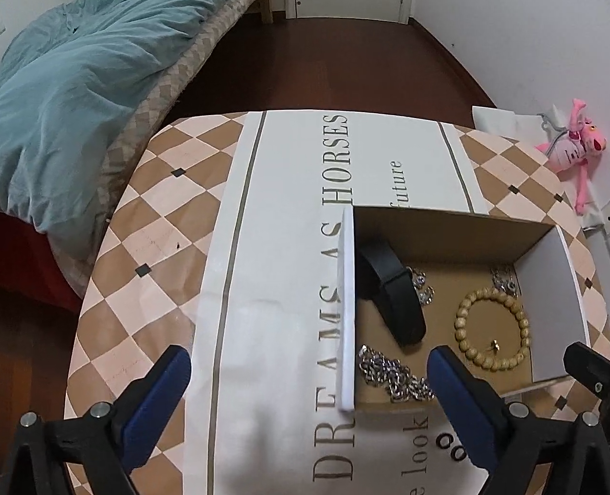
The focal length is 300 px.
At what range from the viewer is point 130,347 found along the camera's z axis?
8.05 inches

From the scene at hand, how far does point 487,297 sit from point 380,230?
116 mm

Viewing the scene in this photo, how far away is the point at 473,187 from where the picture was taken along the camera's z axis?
28.1 centimetres

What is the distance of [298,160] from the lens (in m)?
0.301

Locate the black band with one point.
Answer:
(394, 294)

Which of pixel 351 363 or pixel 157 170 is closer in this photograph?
pixel 351 363

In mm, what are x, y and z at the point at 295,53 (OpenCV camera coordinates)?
(-56, -1083, 1380)

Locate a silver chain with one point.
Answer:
[394, 376]

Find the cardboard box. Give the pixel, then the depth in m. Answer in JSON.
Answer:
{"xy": [550, 300], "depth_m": 0.174}

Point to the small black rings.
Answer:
(451, 447)

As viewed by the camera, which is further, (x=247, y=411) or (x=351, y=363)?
(x=247, y=411)

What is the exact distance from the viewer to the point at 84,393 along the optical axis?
18.1 centimetres

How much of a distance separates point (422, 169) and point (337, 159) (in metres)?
0.093

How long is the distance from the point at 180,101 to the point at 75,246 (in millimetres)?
1146

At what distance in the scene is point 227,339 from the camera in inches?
8.29

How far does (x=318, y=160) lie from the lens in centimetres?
30.0

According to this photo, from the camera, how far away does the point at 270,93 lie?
114.8cm

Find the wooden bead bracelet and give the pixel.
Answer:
[492, 328]

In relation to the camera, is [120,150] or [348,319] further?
[120,150]

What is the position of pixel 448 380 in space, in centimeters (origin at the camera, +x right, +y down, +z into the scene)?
(5.0, 4.5, 8.6)

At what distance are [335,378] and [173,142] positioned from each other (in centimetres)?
32.1

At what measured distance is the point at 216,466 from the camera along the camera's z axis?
161mm

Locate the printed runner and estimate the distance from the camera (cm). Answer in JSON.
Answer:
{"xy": [285, 234], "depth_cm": 25.5}
